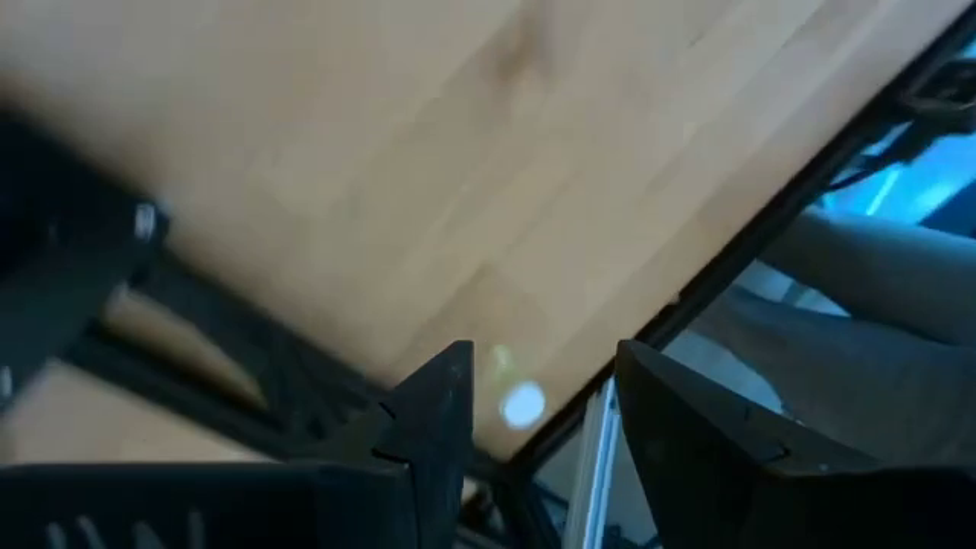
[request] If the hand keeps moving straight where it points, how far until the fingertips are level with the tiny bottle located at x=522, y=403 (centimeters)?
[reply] 23.2 centimeters
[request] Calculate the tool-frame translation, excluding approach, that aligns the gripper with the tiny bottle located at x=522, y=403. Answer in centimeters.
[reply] right: 1.3 centimeters, then down: 16.6 centimeters
